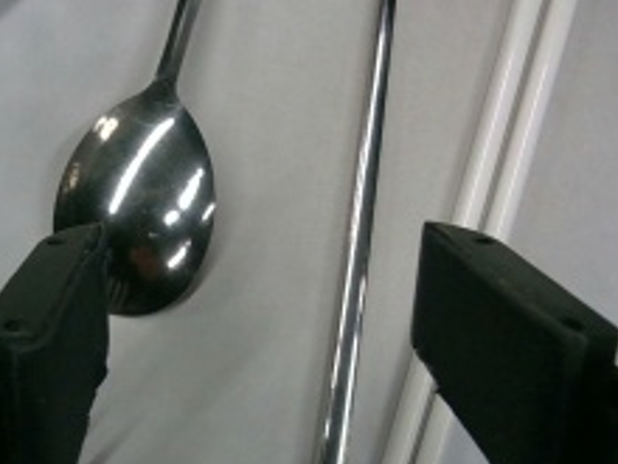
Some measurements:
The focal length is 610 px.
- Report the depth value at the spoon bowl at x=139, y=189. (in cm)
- 13.6 cm
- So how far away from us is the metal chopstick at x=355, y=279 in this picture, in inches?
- 6.0 in
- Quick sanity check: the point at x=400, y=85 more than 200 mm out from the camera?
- no
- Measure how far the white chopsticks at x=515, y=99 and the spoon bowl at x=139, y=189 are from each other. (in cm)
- 10.6 cm
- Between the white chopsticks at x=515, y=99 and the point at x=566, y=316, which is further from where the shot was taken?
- the white chopsticks at x=515, y=99
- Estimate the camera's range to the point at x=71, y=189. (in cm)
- 13.4 cm
